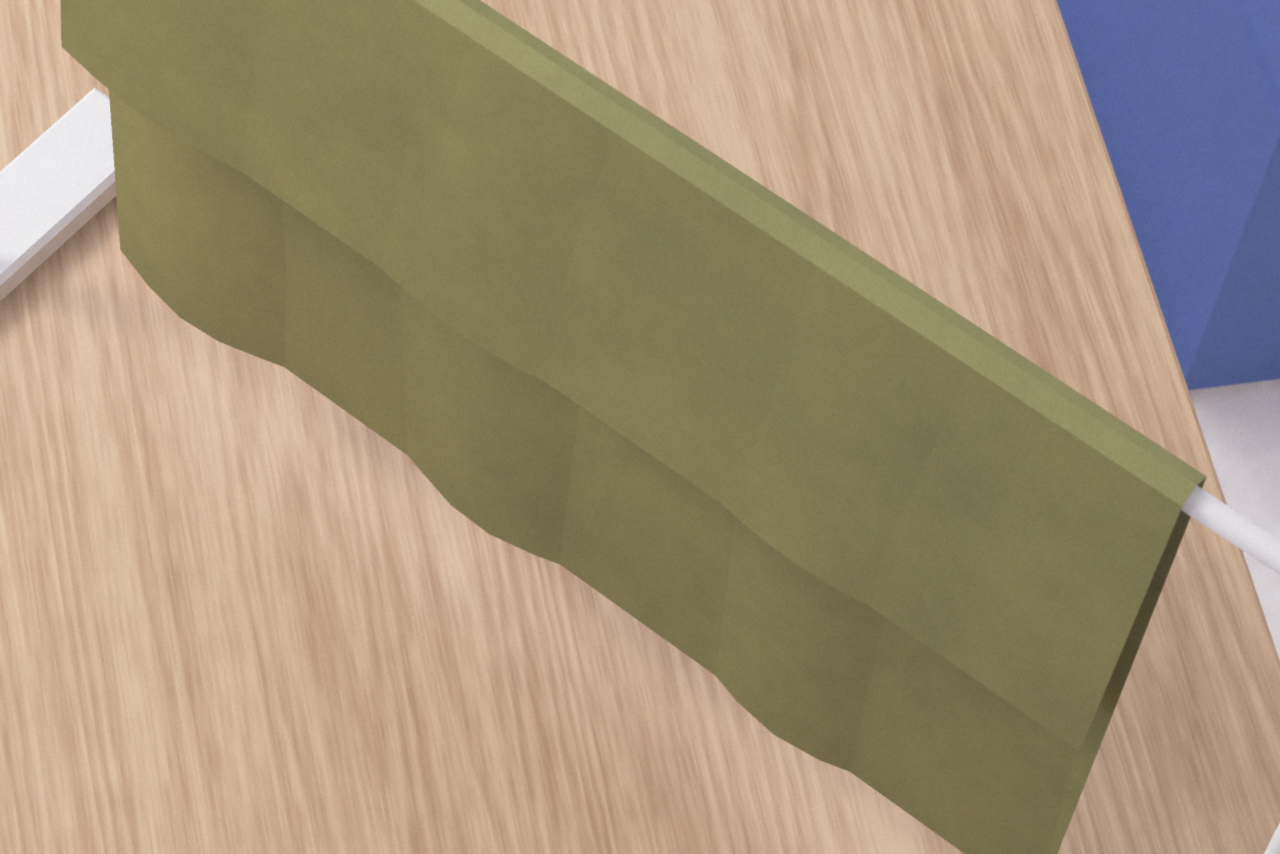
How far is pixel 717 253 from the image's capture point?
36.58 inches

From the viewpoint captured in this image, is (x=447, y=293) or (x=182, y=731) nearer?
(x=447, y=293)

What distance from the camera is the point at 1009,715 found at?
1.017m

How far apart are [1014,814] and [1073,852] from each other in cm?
10.3

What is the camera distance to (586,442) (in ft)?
3.492

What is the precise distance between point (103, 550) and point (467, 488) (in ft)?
0.418

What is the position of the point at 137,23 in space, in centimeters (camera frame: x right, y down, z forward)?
(-13.4, -10.7, 102.4)

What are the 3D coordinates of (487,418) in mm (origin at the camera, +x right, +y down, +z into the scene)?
(-43, -2, 1082)

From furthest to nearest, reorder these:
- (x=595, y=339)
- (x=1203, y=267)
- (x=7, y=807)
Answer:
1. (x=1203, y=267)
2. (x=7, y=807)
3. (x=595, y=339)

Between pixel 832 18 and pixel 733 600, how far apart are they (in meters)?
0.312

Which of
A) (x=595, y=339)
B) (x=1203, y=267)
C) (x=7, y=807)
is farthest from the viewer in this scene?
(x=1203, y=267)

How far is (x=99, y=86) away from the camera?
127.0 centimetres

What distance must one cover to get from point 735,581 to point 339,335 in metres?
0.144

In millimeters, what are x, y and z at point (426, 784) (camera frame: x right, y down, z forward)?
(-63, 106, 1140)

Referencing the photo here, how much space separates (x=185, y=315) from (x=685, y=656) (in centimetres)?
18.3

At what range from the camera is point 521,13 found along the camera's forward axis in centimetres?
130.4

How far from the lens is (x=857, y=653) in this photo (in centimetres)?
104.4

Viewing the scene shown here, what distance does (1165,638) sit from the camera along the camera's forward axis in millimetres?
1192

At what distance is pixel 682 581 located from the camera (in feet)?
3.554

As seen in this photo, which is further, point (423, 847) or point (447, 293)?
point (423, 847)

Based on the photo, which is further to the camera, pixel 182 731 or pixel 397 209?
pixel 182 731

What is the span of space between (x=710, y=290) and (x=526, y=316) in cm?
7.5

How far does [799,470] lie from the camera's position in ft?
3.169
